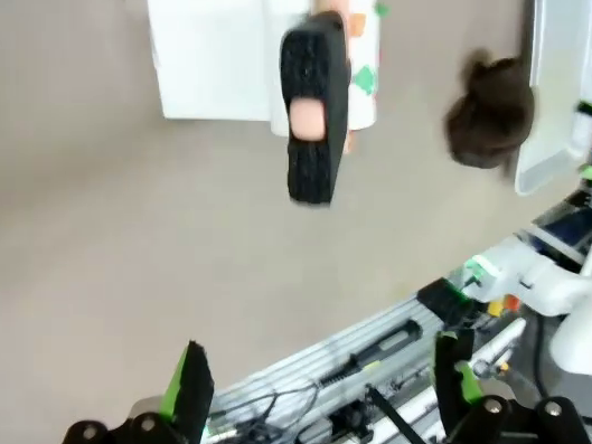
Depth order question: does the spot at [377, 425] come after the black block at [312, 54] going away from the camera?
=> Yes.
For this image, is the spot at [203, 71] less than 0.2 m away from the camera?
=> No.
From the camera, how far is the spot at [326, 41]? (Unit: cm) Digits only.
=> 11.6
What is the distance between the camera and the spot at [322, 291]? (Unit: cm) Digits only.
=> 46.4
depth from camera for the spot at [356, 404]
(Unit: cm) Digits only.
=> 93.3
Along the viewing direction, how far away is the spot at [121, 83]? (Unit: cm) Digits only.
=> 24.8
